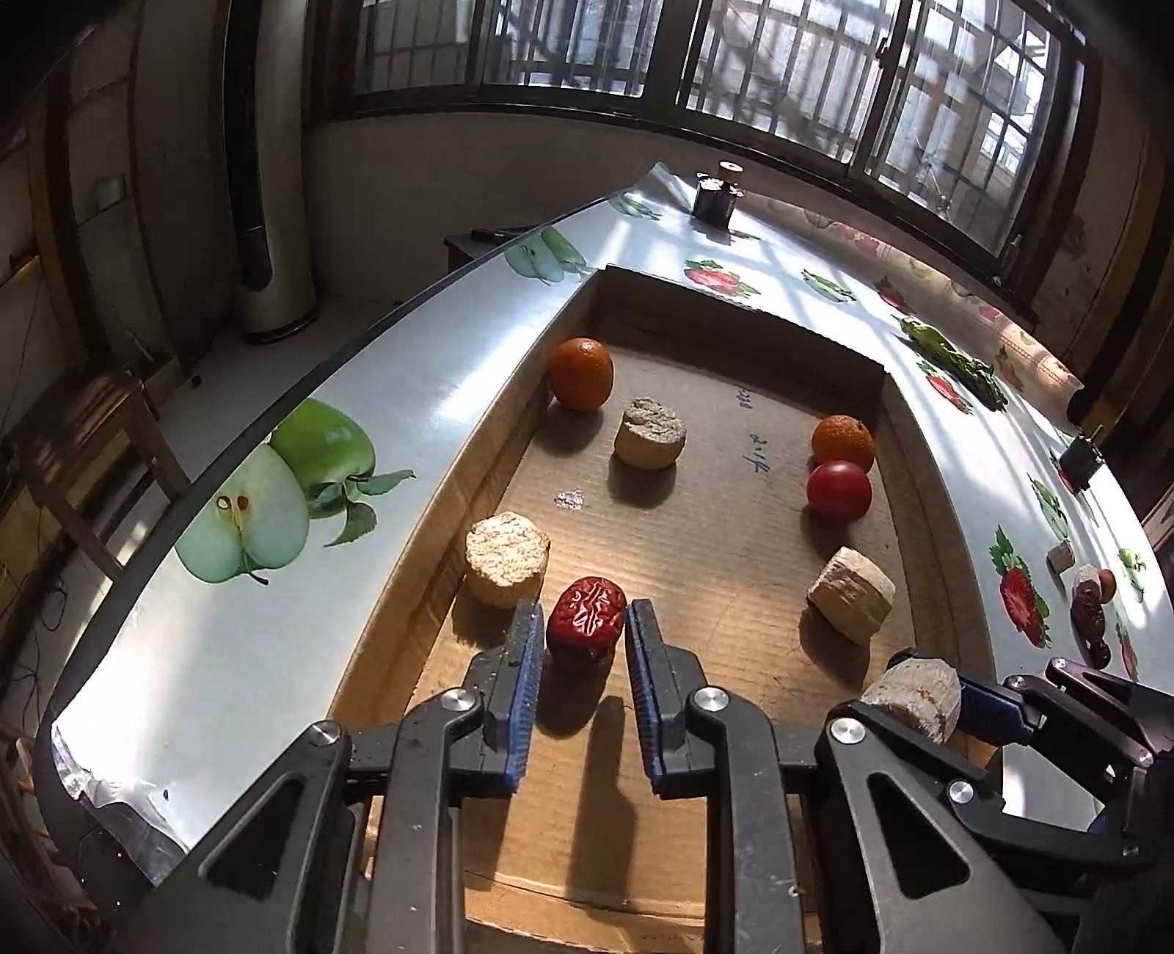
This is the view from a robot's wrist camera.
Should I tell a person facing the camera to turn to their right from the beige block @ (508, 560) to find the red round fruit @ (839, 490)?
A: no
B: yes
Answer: A
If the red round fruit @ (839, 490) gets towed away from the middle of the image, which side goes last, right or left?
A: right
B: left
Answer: B
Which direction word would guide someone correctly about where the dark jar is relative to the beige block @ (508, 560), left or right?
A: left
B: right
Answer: B
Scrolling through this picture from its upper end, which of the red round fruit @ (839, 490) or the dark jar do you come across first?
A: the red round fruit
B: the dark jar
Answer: B
